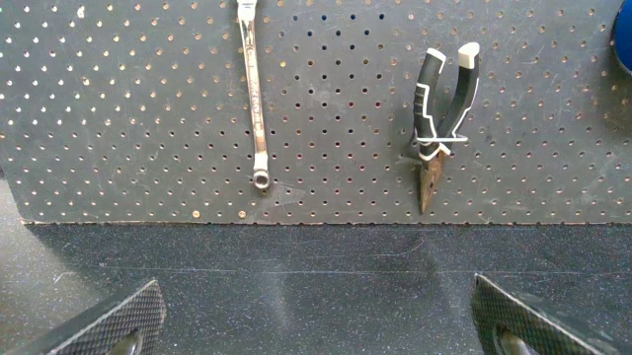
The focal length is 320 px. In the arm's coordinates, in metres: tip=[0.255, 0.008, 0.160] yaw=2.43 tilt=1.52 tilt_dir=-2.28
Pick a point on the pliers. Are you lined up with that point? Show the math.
Pliers: pixel (458, 110)
Where the gripper would land if lowered straight down: below the image
Error right in the image ≈ 0.120 m
Error up in the image ≈ 0.222 m
Image right, in the arm's axes = (cos(yaw), sin(yaw)) = (cos(2.43), sin(2.43)) = (-0.757, 0.653)
Image up, in the arm's axes = (-sin(yaw), cos(yaw)) = (-0.653, -0.757)
Move = error right · image right + error up · image up = 0.120 · (-0.757, 0.653) + 0.222 · (-0.653, -0.757) = (-0.236, -0.090) m
New position = tip + move = (0.255, 0.008) + (-0.236, -0.090) = (0.019, -0.082) m
Distance to move = √((-0.236)² + (-0.090)²) = 0.253 m
Lined up (within 0.02 m)? 0.253 ≥ 0.02, so no
